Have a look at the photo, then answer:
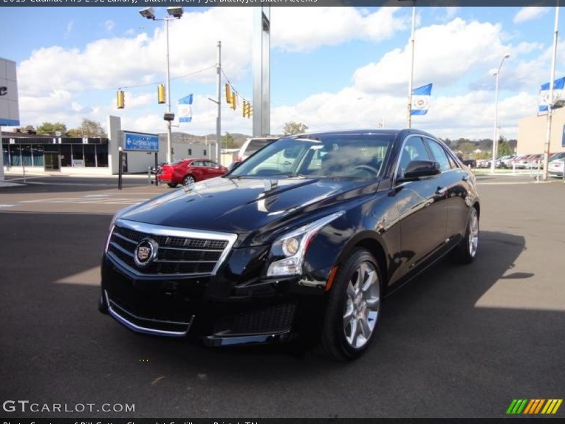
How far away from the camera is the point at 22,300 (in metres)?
4.41

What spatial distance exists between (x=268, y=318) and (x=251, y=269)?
31cm

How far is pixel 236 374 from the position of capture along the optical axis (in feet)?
9.47

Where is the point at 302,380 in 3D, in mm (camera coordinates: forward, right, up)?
(2819, 130, -1097)

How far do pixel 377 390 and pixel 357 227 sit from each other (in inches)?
41.1

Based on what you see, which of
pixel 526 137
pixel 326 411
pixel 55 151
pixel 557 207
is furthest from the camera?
pixel 526 137

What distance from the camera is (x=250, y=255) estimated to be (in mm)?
2577

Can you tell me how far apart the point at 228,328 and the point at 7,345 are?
1988 millimetres

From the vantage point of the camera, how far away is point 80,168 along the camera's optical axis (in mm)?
45552

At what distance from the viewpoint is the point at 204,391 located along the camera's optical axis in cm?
269

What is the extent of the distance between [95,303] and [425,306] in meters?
3.24

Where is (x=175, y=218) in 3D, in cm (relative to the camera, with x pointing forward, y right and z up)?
(293, -72, -4)

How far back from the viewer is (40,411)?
252cm

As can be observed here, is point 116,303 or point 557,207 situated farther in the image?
point 557,207

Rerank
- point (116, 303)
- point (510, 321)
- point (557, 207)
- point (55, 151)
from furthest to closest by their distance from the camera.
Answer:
1. point (55, 151)
2. point (557, 207)
3. point (510, 321)
4. point (116, 303)

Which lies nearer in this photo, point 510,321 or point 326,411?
point 326,411

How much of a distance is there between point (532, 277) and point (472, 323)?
2.05m

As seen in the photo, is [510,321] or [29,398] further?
[510,321]

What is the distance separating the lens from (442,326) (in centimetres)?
370

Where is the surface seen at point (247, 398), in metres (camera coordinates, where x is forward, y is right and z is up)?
(2.62, -0.21, -1.13)

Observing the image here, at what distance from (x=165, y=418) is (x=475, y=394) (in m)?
1.86

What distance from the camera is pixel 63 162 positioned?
156 feet

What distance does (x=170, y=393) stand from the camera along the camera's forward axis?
268cm
